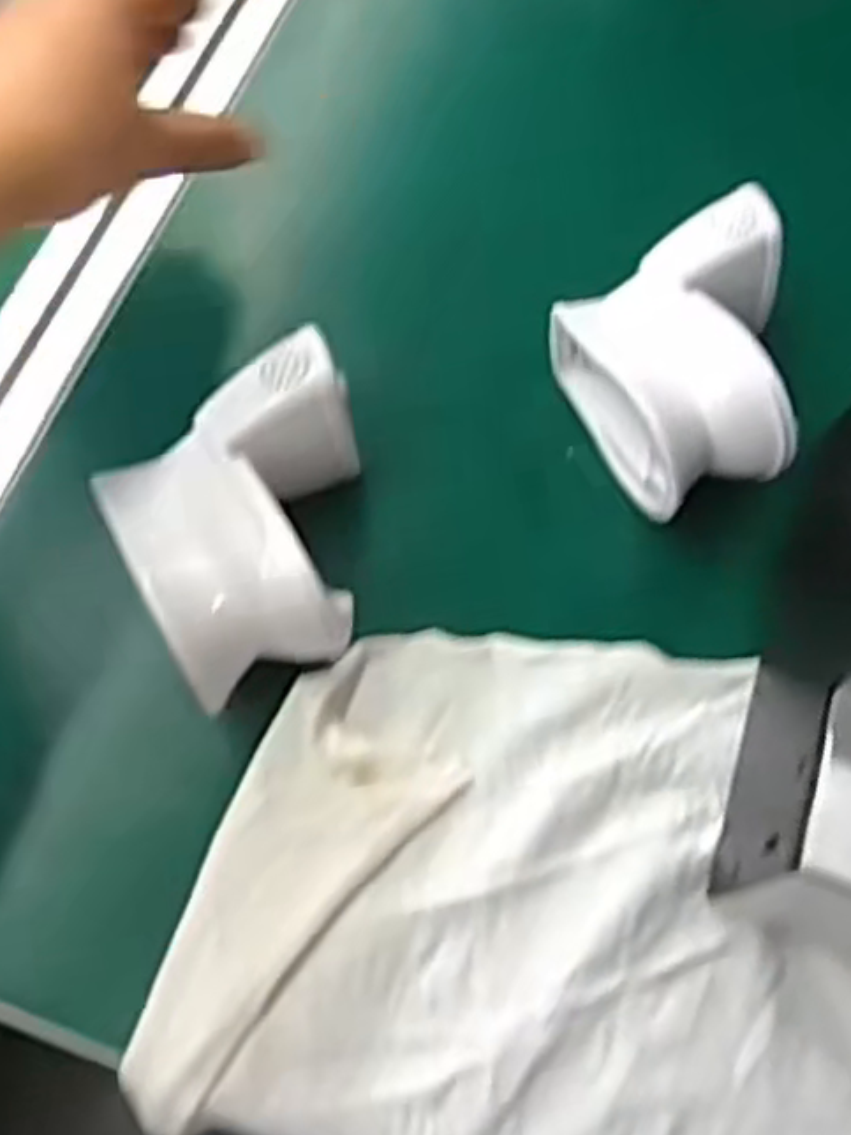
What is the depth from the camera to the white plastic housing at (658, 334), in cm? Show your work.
Opposite edges: (550, 365), (782, 226)
Real span parallel to the image plane ≈ 10.7 cm
Apparent span = √((782 − 550)² + (365 − 226)²) = 270 px
Focal length ≈ 1170 px
Depth = focal length × real span ÷ apparent span = 1170 × 10.7 ÷ 270 = 46.4 cm
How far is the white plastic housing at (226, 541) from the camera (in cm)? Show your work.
Opposite edges: (210, 394), (342, 656)
Real span parallel to the image plane ≈ 10.3 cm
Apparent span = √((342 − 210)² + (656 − 394)²) = 293 px
Depth = focal length × real span ÷ apparent span = 1170 × 10.3 ÷ 293 = 41.1 cm
